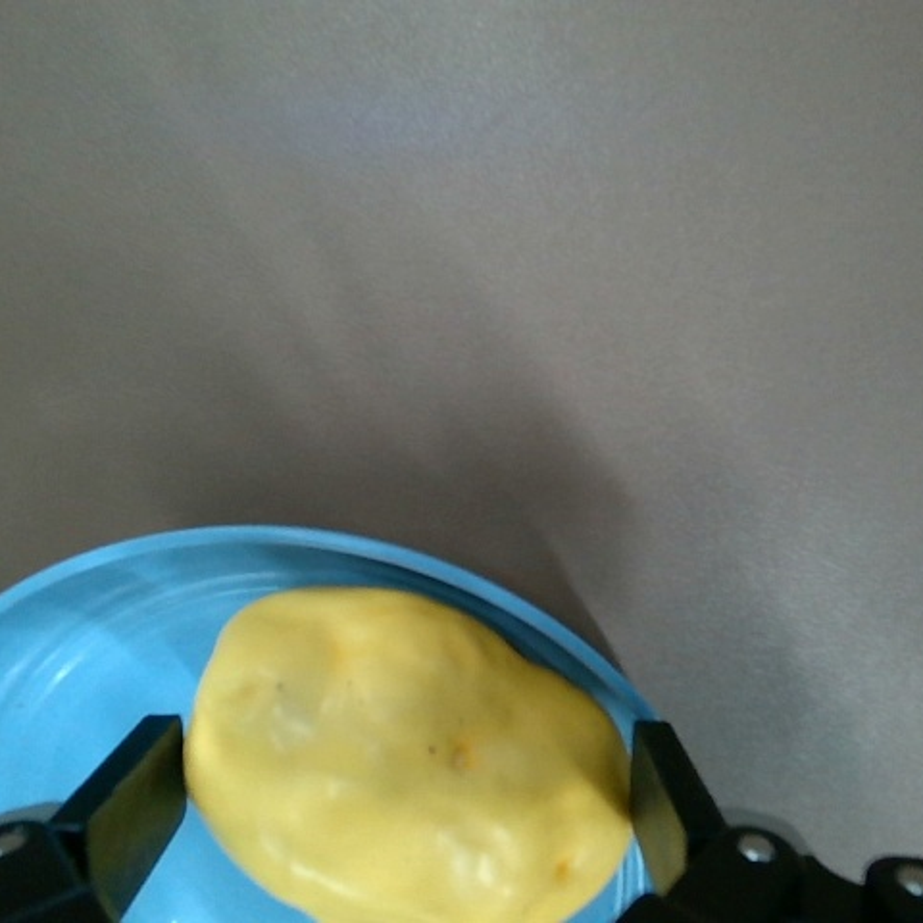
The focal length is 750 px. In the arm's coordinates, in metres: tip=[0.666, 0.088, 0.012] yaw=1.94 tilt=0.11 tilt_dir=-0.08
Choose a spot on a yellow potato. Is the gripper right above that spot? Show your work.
Yellow potato: at (414, 760)
Where the gripper would land: (415, 735)
Error right in the picture ≈ 0.004 m
Error up in the picture ≈ 0.018 m (measured in the arm's xy plane; from this camera angle, the point appears below the landing spot)
Picture right, in the arm's axes = (cos(yaw), sin(yaw)) = (cos(1.94), sin(1.94)) = (-0.361, 0.933)
Picture up, in the arm's axes = (-sin(yaw), cos(yaw)) = (-0.933, -0.361)
Move = error right × picture right + error up × picture up = 0.004 × (-0.361, 0.933) + 0.018 × (-0.933, -0.361) = (-0.018, -0.003) m
Goal = tip + move = (0.666, 0.088) + (-0.018, -0.003) = (0.648, 0.085) m
Length of the move = √((-0.018)² + (-0.003)²) = 0.018 m
Lined up (within 0.02 m)? 0.018 < 0.02, so yes
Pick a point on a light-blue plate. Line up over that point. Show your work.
Light-blue plate: at (18, 731)
Where the gripper would land: (415, 735)
Error right in the picture ≈ -0.094 m
Error up in the picture ≈ -0.004 m
Picture right, in the arm's axes = (cos(yaw), sin(yaw)) = (cos(1.94), sin(1.94)) = (-0.361, 0.933)
Picture up, in the arm's axes = (-sin(yaw), cos(yaw)) = (-0.933, -0.361)
Move = error right × picture right + error up × picture up = -0.094 × (-0.361, 0.933) + (-0.004) × (-0.933, -0.361) = (0.038, -0.086) m
Goal = tip + move = (0.666, 0.088) + (0.038, -0.086) = (0.704, 0.002) m
Length of the move = √(0.038² + (-0.086)²) = 0.094 m
Lined up before moving (within 0.02 m)? 0.094 ≥ 0.02, so no
